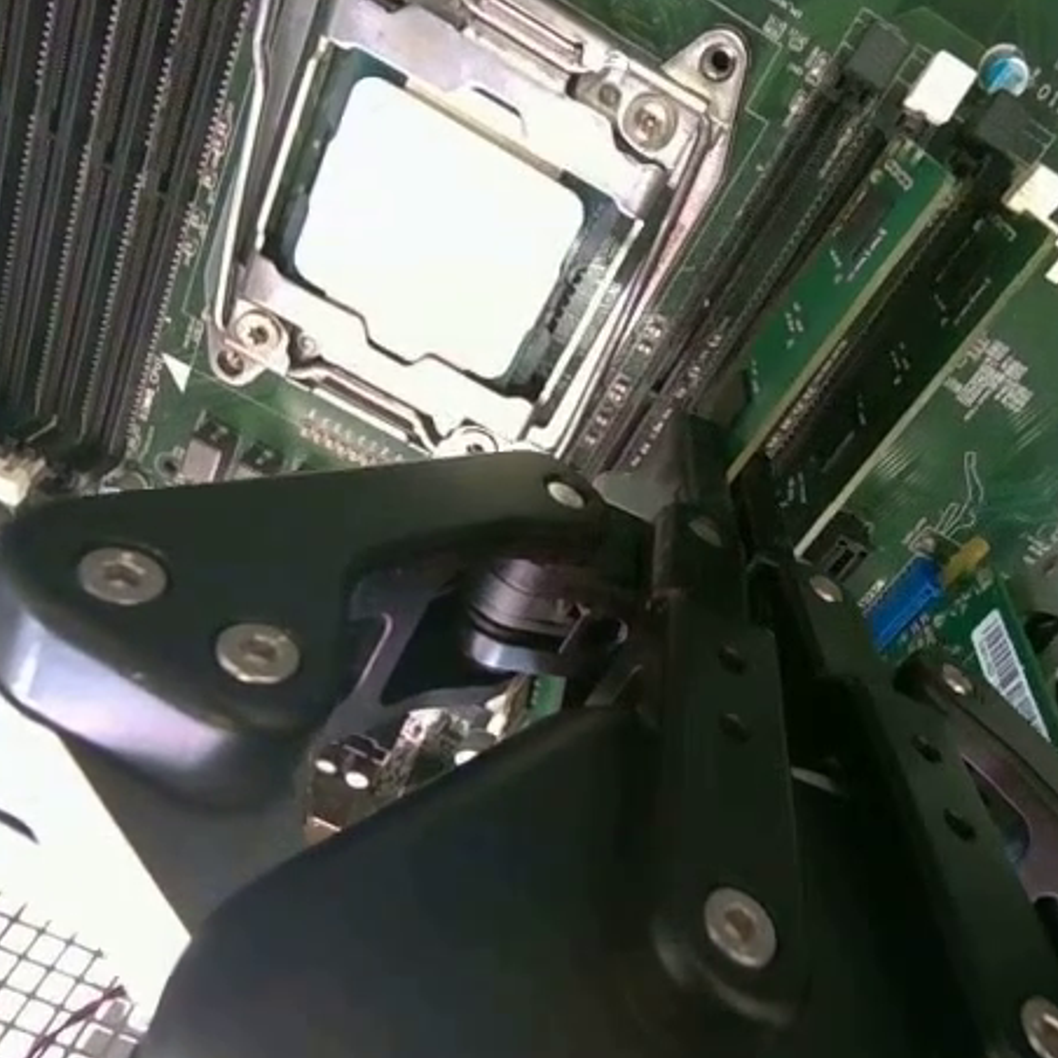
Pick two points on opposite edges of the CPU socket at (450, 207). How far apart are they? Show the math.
Real size ≈ 7.9 cm
Opposite edges: (237, 153), (674, 265)
Apparent size = √((674 - 237)² + (265 - 153)²) = 451 px
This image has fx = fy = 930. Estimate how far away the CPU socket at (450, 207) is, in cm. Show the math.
Distance = focal length × real size / apparent size = 930 × 7.9 / 451 = 16.3 cm
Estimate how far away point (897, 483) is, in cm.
18.3
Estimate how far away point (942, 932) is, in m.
0.072
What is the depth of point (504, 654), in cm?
11.1
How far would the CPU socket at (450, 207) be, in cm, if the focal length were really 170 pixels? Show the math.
Distance = focal length × real size / apparent size = 170 × 7.9 / 451 = 3.0 cm
